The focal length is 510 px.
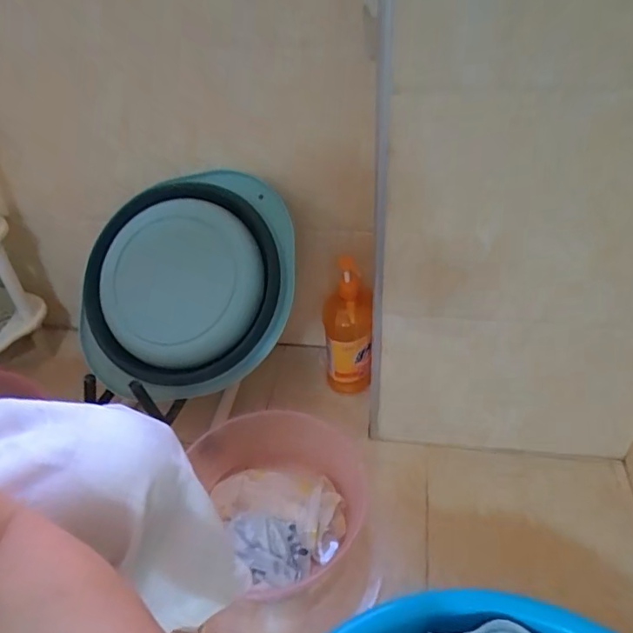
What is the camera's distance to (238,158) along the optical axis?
839mm

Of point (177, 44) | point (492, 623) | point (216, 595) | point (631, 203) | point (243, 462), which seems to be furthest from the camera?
point (243, 462)

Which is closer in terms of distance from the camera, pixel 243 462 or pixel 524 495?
pixel 524 495

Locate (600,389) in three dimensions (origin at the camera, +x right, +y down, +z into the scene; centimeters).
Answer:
(40.4, 10.5, 72.6)

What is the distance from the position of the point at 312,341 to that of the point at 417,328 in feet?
1.217

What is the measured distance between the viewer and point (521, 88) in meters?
0.500

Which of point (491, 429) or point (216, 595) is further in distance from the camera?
point (491, 429)

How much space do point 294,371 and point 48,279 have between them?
549mm

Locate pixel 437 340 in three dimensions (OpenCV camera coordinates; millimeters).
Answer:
(175, 34, 735)

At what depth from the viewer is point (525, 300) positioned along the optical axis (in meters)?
0.671

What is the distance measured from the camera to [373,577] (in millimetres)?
742

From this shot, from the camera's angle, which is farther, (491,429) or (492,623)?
(491,429)

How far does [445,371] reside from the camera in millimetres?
765

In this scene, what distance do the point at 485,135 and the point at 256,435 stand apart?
1.932 feet

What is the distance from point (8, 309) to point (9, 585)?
972 millimetres

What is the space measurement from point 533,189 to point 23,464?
57.4 cm

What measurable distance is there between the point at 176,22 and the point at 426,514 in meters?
0.834

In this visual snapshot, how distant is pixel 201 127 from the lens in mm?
845

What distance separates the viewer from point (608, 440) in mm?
794

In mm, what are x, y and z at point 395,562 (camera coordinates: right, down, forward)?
(116, 364, 754)

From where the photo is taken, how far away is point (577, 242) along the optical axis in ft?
2.051

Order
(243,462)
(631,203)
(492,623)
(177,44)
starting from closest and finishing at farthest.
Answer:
(492,623), (631,203), (177,44), (243,462)

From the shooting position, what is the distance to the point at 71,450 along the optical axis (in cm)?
37.0
